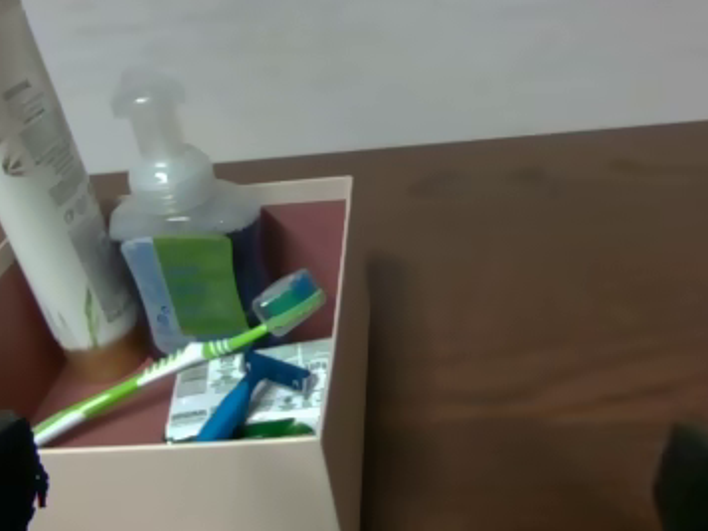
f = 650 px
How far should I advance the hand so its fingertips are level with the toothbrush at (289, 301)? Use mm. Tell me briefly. The toothbrush at (289, 301): 217mm.
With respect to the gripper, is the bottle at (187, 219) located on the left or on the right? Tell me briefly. Left, I think.
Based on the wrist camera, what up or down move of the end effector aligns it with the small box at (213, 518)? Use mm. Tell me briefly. 107mm down in the wrist view.
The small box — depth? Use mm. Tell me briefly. Somewhere near 219mm.
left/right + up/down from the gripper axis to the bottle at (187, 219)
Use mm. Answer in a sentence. It's 74mm to the left and 51mm down in the gripper's frame.
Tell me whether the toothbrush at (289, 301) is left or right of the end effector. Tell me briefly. Left, I think.
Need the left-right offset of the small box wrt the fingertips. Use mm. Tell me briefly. 43mm to the left, more or less.
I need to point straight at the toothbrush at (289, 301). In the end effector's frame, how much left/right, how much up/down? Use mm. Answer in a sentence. Go 27mm to the left and 98mm down.
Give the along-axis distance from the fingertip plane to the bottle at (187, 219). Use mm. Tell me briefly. Approx. 215mm.
